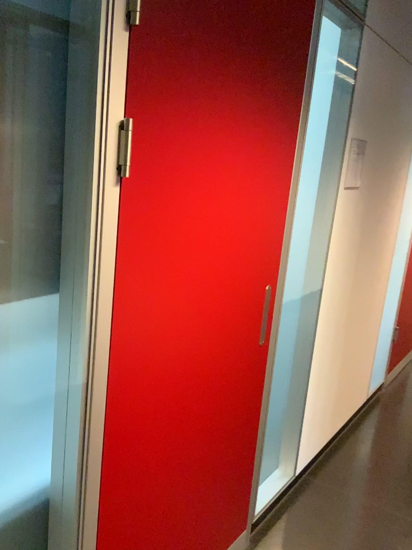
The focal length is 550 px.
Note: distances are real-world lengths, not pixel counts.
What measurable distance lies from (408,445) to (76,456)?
263cm

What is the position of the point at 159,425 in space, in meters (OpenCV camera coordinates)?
(-0.13, 0.42, 1.55)

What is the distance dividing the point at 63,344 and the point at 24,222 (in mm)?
294

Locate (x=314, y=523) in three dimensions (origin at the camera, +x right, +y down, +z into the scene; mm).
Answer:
(490, 1121, 2486)

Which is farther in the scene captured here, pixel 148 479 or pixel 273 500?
pixel 273 500

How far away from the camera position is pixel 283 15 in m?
1.71

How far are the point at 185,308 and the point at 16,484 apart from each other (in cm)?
62

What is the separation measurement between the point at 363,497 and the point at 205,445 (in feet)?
4.32

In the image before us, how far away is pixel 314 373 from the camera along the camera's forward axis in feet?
8.76

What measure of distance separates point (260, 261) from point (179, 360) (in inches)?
20.1

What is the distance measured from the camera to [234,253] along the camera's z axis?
1.73 metres

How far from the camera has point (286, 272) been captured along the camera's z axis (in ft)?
7.35

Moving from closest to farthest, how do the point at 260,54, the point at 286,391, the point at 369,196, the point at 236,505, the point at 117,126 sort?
the point at 117,126 < the point at 260,54 < the point at 236,505 < the point at 286,391 < the point at 369,196

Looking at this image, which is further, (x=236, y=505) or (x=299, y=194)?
(x=299, y=194)

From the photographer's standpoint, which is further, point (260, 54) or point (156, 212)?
point (260, 54)

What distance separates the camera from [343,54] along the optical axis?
236cm

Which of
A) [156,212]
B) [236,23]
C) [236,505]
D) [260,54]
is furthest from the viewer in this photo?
[236,505]

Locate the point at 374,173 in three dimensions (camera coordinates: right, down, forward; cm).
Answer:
(87, -52, 289)

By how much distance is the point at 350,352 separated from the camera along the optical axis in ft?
10.6

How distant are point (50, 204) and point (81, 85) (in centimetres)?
26

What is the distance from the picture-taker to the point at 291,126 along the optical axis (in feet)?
6.25

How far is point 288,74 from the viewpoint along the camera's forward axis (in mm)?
1815

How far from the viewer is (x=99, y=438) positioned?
4.27 ft
